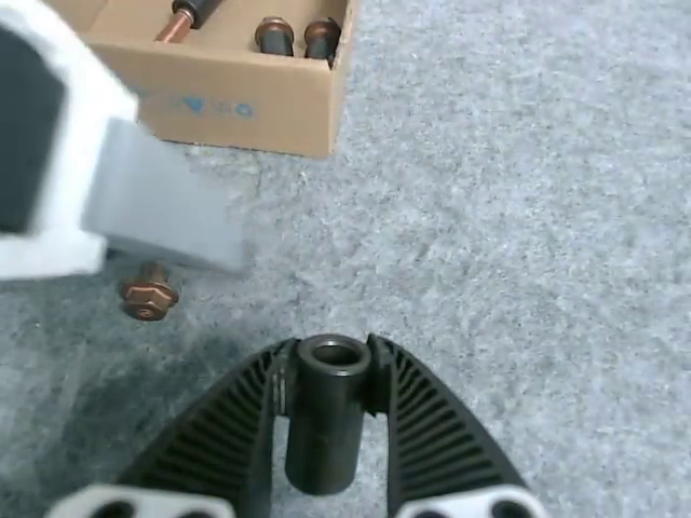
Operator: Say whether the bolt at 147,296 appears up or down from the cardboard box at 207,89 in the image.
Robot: Down.
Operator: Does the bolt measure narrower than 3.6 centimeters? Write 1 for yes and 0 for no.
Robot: 1
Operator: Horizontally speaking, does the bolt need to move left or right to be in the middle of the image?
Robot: Right.
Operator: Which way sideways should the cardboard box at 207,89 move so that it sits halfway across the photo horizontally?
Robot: Right.
